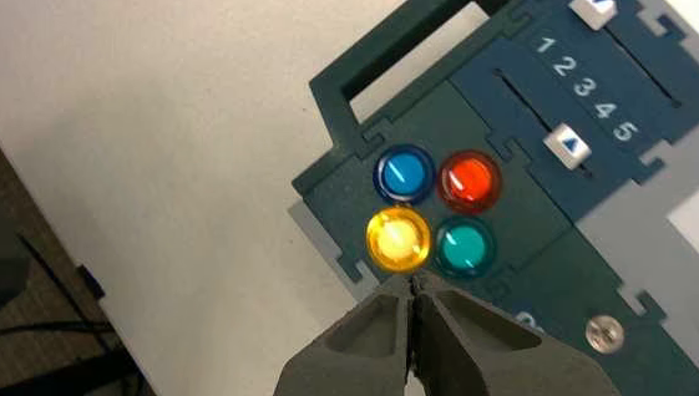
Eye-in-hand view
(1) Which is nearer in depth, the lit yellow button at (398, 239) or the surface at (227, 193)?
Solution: I'd say the lit yellow button at (398, 239).
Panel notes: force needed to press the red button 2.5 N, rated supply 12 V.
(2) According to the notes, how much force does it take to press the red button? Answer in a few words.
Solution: 2.5 N
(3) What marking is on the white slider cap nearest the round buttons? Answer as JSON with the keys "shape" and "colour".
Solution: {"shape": "triangle", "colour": "blue"}
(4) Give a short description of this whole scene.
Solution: A dark gripper points at a board of interlocking green and blue panels lying on a pale surface. The board has a cluster of round coloured buttons, sliders and a handle-like frame at one end. Dark cables hang past the edge of the surface at the left.
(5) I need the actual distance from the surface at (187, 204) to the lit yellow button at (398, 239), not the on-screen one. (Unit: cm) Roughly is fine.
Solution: 19 centimetres
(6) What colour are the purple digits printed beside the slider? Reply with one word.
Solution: White
